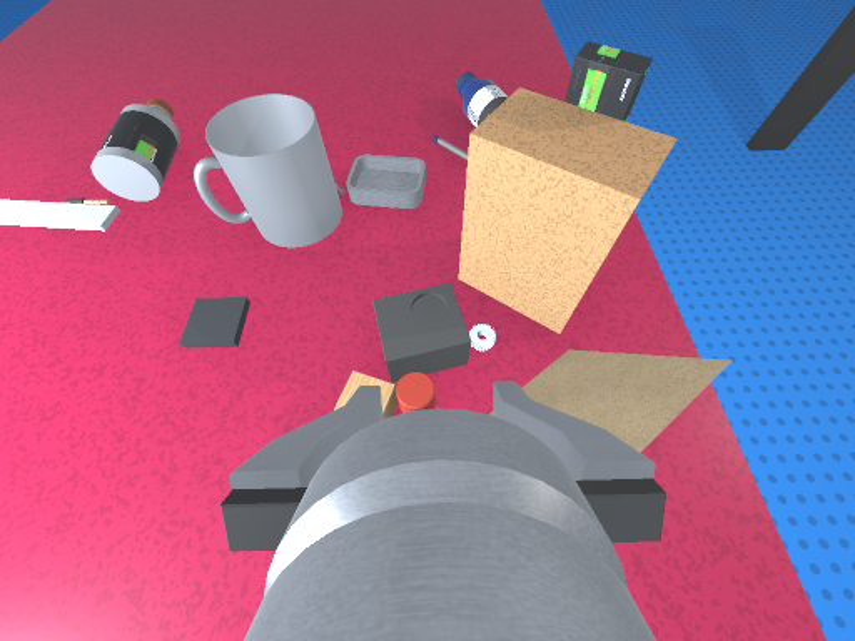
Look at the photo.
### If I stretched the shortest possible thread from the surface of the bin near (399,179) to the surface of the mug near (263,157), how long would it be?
~13 mm

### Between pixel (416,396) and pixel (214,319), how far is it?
~212 mm

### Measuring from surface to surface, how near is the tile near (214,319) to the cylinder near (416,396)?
~161 mm

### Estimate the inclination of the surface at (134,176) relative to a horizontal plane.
~90°

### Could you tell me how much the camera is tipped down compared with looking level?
~59°

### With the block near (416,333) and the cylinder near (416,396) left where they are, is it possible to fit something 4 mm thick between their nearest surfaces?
Yes

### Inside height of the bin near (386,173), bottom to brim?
~18 mm

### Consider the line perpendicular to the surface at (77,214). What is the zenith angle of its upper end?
~0°

